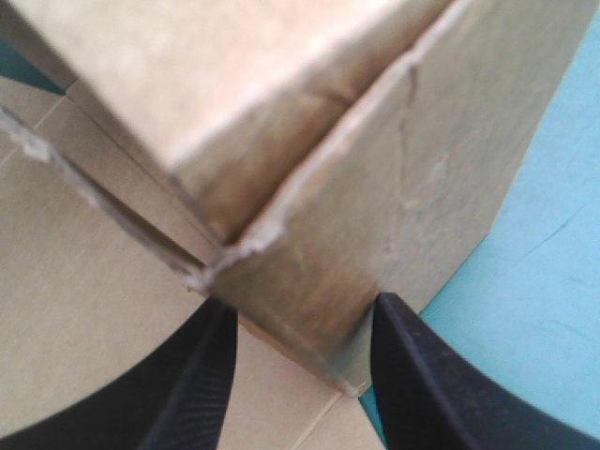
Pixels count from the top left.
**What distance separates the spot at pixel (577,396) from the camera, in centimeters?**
19.8 centimeters, roughly.

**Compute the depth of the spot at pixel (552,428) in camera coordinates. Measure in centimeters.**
Estimated at 6.5 centimeters.

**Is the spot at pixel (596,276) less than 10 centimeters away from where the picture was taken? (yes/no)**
no

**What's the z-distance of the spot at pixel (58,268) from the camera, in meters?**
Approximately 0.288 meters.

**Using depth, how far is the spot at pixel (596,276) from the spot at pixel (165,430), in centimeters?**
Looks like 21.2 centimeters.

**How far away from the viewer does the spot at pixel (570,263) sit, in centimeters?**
About 21.5 centimeters.

